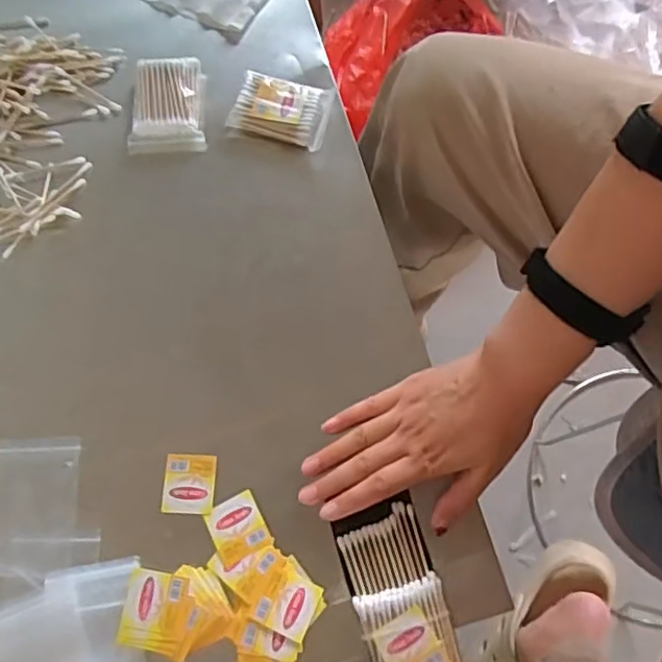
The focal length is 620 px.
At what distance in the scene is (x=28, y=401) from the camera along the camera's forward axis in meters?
0.48

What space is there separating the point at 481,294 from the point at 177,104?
0.57 metres

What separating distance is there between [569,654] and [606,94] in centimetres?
55.3

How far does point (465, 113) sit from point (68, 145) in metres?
0.35

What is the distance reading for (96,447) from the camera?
18.65 inches

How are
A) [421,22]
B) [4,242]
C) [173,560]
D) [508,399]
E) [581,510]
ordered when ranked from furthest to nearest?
[421,22] > [581,510] > [4,242] > [173,560] > [508,399]

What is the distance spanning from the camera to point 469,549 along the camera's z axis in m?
0.45

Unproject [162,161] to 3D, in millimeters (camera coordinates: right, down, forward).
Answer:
(-149, -150, 546)

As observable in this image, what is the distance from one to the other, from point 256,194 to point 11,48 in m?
0.26

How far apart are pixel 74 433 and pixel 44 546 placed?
84 mm

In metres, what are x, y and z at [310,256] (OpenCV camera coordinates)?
(-0.017, -0.062, 0.515)

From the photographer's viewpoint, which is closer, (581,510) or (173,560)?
(173,560)

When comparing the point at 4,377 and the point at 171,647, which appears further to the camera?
the point at 4,377

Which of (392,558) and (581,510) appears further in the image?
(581,510)

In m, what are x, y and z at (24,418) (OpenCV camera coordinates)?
(-0.237, 0.068, 0.479)

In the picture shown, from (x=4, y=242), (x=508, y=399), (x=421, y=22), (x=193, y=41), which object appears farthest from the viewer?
(x=421, y=22)

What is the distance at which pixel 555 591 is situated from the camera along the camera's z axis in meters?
0.75

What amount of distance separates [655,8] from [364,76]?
43.7 cm

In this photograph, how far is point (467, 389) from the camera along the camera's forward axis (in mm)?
430

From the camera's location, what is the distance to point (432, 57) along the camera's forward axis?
1.613 ft

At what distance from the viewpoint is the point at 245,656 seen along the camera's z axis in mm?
434

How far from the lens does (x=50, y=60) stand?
22.00 inches

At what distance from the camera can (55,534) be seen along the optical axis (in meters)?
0.46
